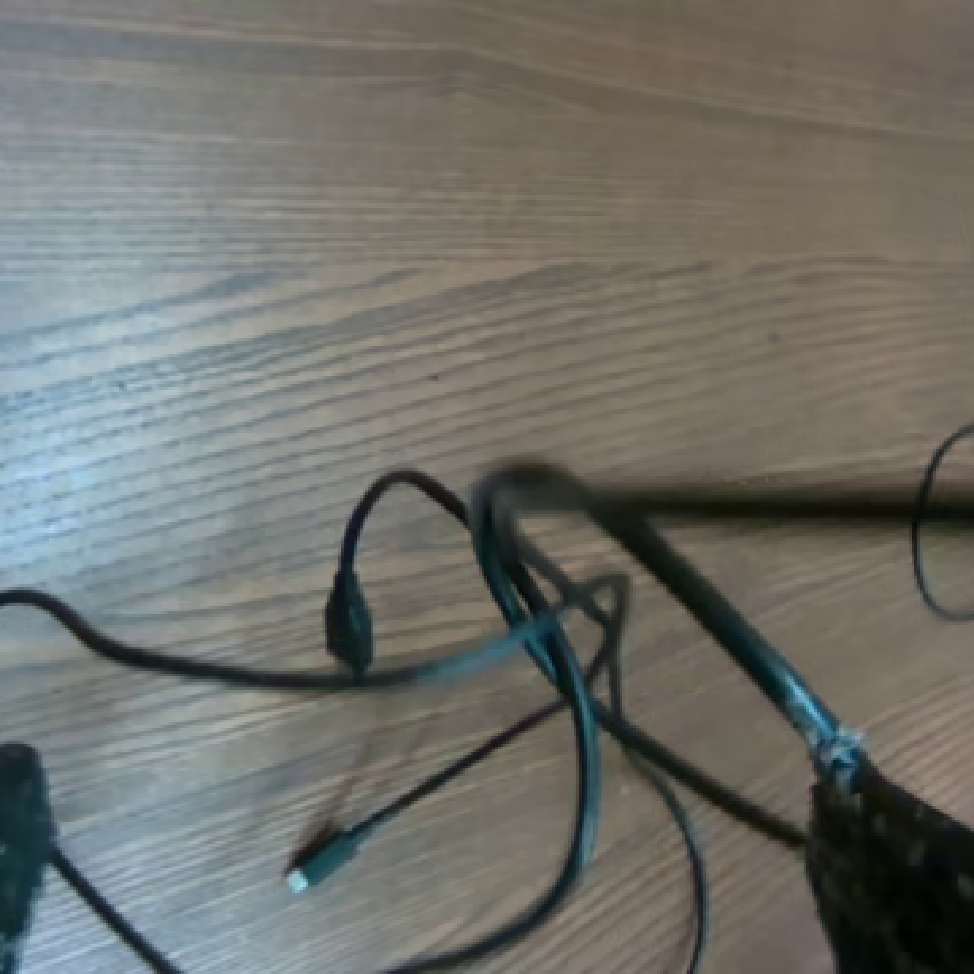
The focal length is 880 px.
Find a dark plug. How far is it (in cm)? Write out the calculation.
Position in the image: (344, 610)
Opposite edges: (349, 569), (349, 666)
Size in the image = 666 - 569 = 97 px
True size ~ 4.0 cm
Distance = focal length * true size / size in the image = 880 * 4.0 / 97 = 36.3 cm
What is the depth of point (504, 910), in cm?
39.4
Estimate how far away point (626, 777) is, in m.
0.435
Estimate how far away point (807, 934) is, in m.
0.498
